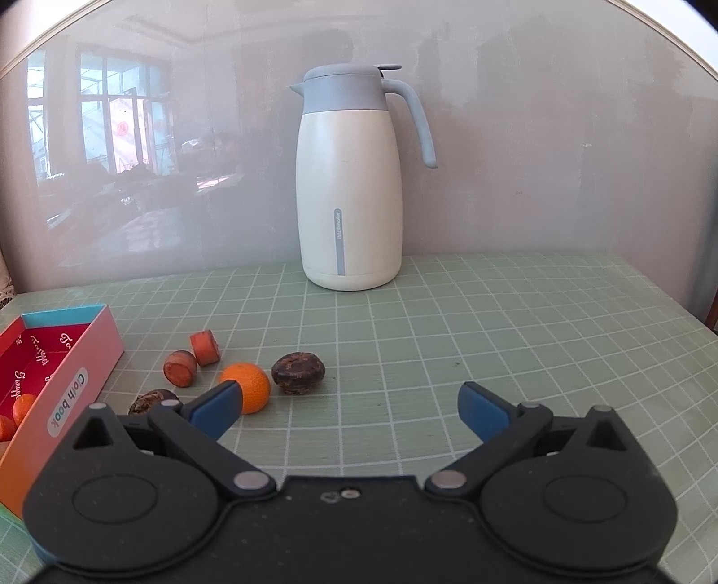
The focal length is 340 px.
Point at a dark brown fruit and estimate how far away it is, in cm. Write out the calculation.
Position in the image: (295, 372)
Opposite edges: (280, 387), (316, 356)
Apparent size = sqrt((316 - 280)**2 + (387 - 356)**2) = 48 px
Real size ~ 3.7 cm
Distance = focal length * real size / apparent size = 340 * 3.7 / 48 = 26.2 cm
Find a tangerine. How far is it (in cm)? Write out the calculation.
Position in the image: (252, 380)
Opposite edges: (232, 363), (263, 407)
Apparent size = sqrt((263 - 232)**2 + (407 - 363)**2) = 54 px
Real size ~ 3.9 cm
Distance = focal length * real size / apparent size = 340 * 3.9 / 54 = 24.6 cm
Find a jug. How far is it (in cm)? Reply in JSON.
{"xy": [348, 152], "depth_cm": 33.0}
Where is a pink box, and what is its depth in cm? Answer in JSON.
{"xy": [76, 351], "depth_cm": 21.7}
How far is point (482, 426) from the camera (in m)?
0.10
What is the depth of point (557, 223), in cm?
49.0
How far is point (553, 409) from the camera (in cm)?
22.0
